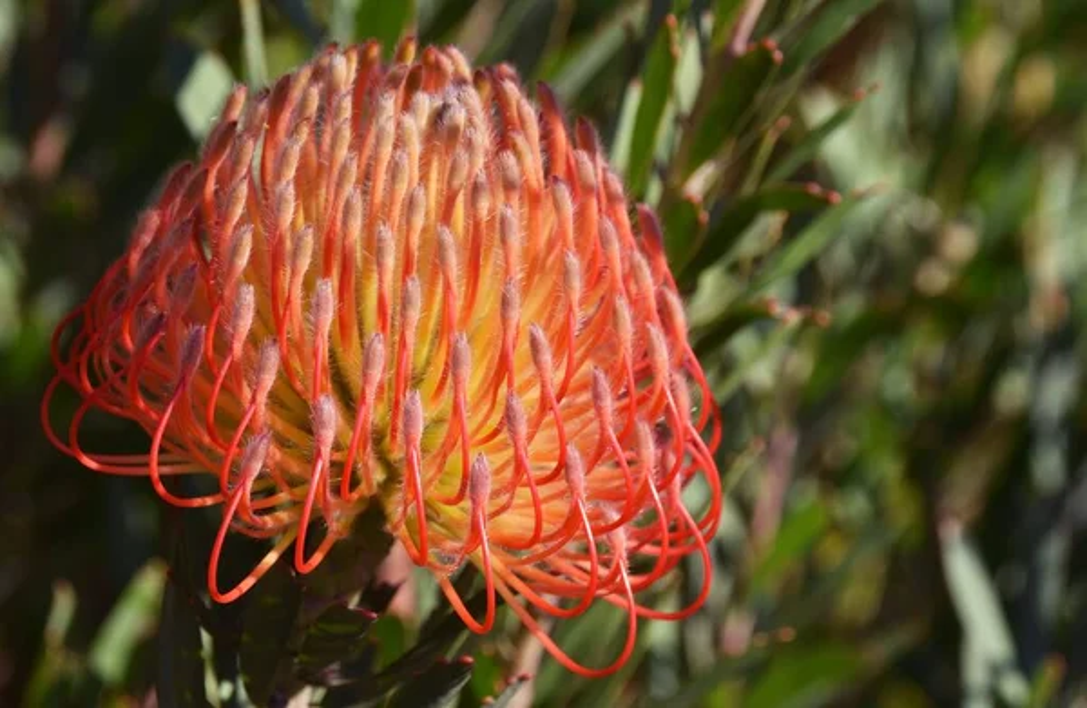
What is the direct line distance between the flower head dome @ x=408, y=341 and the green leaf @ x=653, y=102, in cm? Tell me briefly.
About 8.9 cm.
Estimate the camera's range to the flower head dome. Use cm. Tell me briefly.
About 32.8 cm from the camera.
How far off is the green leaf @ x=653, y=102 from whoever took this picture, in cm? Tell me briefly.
39.7 cm.
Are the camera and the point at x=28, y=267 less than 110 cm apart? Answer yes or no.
Yes
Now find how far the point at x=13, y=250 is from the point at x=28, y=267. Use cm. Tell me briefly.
approx 1.1 cm
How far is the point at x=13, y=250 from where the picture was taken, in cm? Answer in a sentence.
The camera is 52.8 cm from the point at x=13, y=250.
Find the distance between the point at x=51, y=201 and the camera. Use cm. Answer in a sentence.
I'd estimate 51.4 cm.
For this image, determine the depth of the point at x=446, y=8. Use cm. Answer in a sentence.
It's 46.4 cm away.
